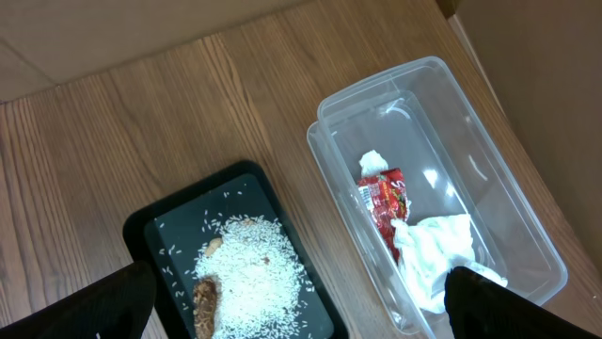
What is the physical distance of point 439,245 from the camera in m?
0.42

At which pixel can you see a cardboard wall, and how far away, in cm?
(555, 85), 42.9 cm

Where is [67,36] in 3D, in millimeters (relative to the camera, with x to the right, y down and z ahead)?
(-283, -161, 362)

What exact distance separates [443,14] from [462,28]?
53 mm

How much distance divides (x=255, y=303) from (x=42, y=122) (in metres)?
0.38

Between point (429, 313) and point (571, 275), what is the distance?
25.9cm

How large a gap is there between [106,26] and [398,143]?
1.393 feet

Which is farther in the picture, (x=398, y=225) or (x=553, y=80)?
(x=553, y=80)

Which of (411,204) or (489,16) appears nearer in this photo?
(411,204)

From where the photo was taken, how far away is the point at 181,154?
0.43m

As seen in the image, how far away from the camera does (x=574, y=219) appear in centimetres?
47.8

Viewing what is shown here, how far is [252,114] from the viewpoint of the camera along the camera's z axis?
0.45 meters

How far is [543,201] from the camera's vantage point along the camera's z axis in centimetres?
48.8

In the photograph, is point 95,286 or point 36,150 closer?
point 95,286

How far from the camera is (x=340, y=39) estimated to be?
50.3 centimetres

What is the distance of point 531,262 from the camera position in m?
0.39

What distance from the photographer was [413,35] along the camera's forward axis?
524 millimetres

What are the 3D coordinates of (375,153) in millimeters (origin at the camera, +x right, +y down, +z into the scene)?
(108, -25, 456)
